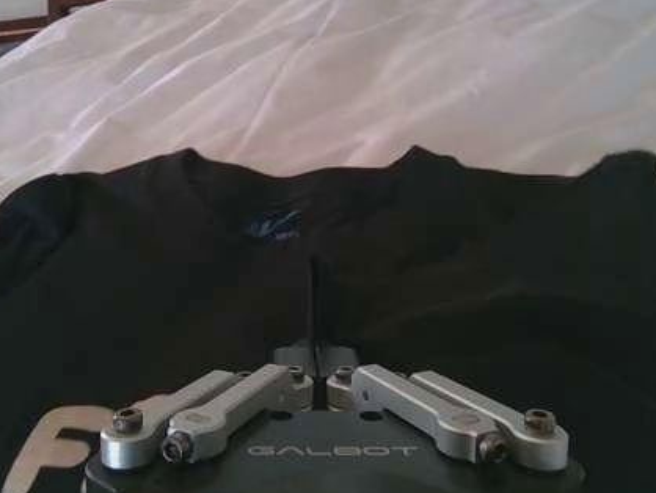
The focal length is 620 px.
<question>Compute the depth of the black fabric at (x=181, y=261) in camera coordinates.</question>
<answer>13.9 inches</answer>
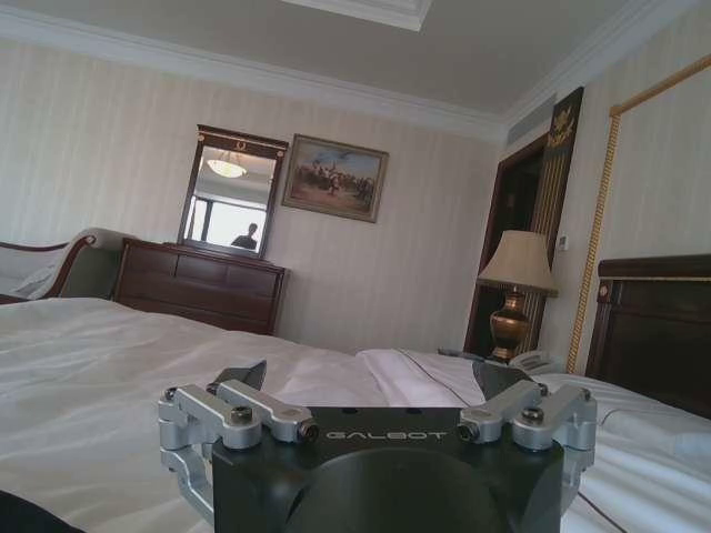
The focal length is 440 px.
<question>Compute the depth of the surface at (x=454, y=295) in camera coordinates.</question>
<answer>146.1 inches</answer>
